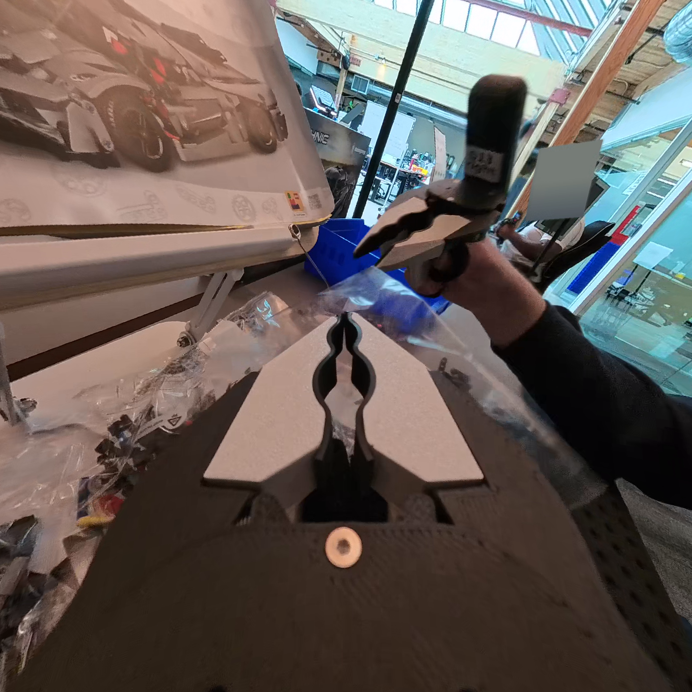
In this picture, how far from the camera is the surface at column 542, row 350?
a. 8.9 inches
b. 6.1 inches
c. 13.0 inches
=> c. 13.0 inches
What is the distance between the surface at column 626, row 182 and the surface at column 618, row 435, measured point to point?
a. 132.7 inches
b. 75.1 inches
c. 414.1 inches
d. 234.4 inches
=> d. 234.4 inches
how far away is the surface at column 607, row 285 from the camera in this shot
a. 217.3 inches
b. 135.5 inches
=> b. 135.5 inches
